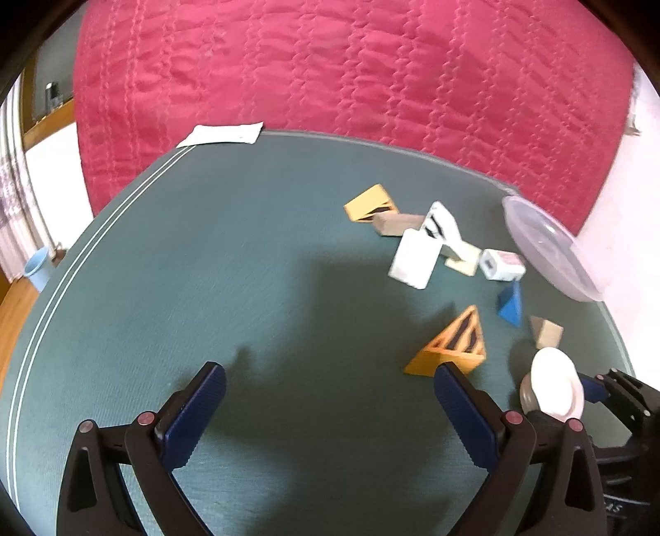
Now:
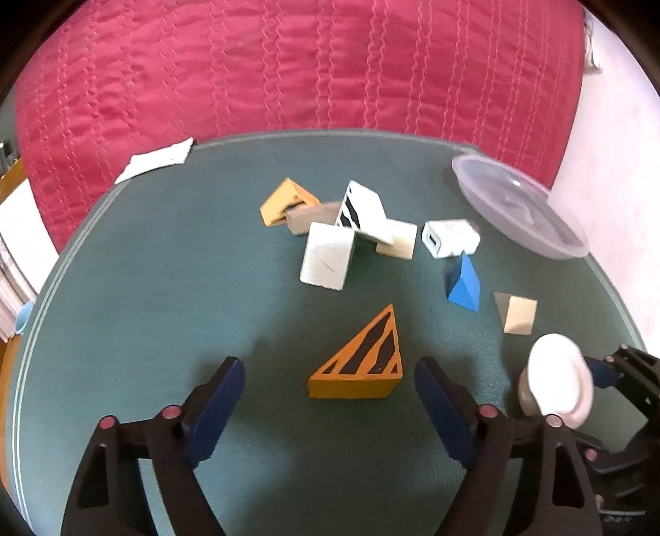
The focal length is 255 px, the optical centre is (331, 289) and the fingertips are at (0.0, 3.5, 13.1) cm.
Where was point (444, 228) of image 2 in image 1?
[499, 256]
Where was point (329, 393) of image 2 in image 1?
[427, 365]
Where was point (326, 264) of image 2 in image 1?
[415, 266]
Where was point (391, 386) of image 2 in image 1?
[476, 364]
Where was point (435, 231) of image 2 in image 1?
[493, 257]
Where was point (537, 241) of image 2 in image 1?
[566, 281]
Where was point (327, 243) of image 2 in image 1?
[419, 248]
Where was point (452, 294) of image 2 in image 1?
[503, 310]
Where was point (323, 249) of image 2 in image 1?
[414, 252]
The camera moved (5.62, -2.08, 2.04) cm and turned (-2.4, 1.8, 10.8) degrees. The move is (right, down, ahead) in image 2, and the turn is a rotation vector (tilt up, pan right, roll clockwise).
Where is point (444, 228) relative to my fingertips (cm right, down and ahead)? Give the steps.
Match in image 1: (499, 256)
Lens distortion: too large to triangulate
Depth by eye ≈ 19.3 cm
Right of the camera ≈ 9.4 cm
Down from the camera ≈ -5.1 cm
Offset = (right, down, depth) - fingertips = (9.4, -5.1, 19.3) - (0.0, 3.5, 13.1) = (9.4, -8.6, 6.2) cm
Would the fingertips close on that exact spot? no
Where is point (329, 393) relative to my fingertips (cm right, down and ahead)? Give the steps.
Match in image 1: (427, 365)
Lens distortion: too large to triangulate
Depth by eye ≈ 11.4 cm
Right of the camera ≈ -0.1 cm
Down from the camera ≈ 4.9 cm
Offset = (right, down, depth) - fingertips = (-0.1, 4.9, 11.4) - (0.0, 3.5, 13.1) = (-0.1, 1.4, -1.7) cm
Would the fingertips close on that exact spot? yes
